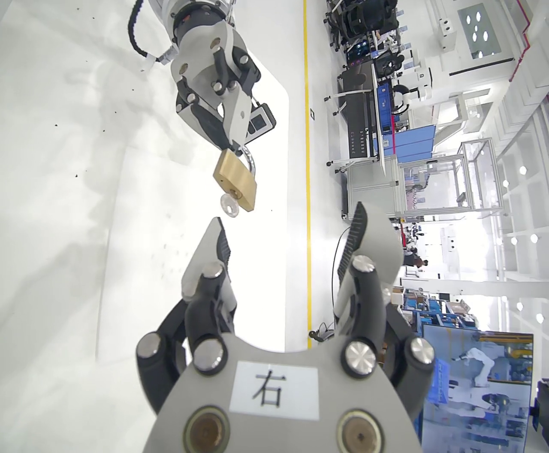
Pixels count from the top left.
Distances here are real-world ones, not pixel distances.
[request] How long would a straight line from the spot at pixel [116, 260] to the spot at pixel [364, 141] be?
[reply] 2.86 metres.
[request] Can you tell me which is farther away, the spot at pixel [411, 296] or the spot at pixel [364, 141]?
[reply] The spot at pixel [411, 296].
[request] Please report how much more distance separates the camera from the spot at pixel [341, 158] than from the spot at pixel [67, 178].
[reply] 2.82 metres.
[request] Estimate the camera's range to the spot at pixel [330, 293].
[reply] 2.39 metres.
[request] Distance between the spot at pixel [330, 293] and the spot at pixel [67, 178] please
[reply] 2.53 metres.
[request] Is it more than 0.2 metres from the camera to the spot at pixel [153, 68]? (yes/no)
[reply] Yes.
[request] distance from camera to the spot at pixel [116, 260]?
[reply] 0.27 metres.
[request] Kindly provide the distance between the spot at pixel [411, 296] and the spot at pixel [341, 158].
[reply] 3.84 metres.
